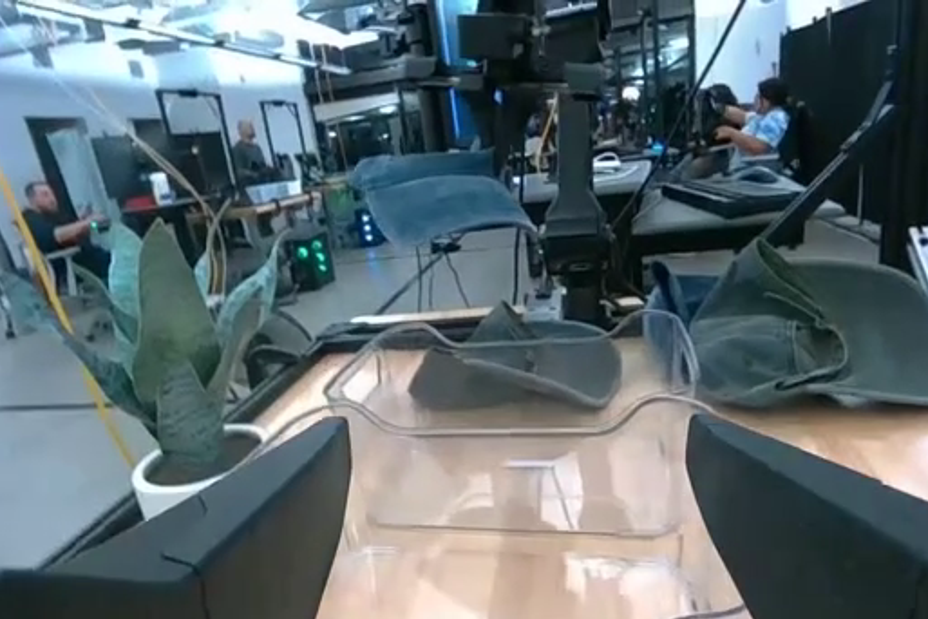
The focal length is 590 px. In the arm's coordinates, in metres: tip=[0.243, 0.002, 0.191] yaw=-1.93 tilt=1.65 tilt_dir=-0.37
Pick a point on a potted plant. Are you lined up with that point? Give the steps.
Potted plant: pixel (172, 370)
Going straight down, the gripper lands: below the image
Gap right in the image ≈ -0.190 m
Gap up in the image ≈ 0.235 m
Image right, in the arm's axes = (cos(yaw), sin(yaw)) = (cos(-1.93), sin(-1.93)) = (-0.352, -0.936)
Image up, in the arm's axes = (-sin(yaw), cos(yaw)) = (0.936, -0.352)
Move = gap right × image right + gap up × image up = -0.190 × (-0.352, -0.936) + 0.235 × (0.936, -0.352) = (0.287, 0.095) m
New position = tip + move = (0.243, 0.002) + (0.287, 0.095) = (0.530, 0.097) m
Length of the move = √(0.287² + 0.095²) = 0.302 m
Lined up (within 0.02 m)? 0.302 ≥ 0.02, so no
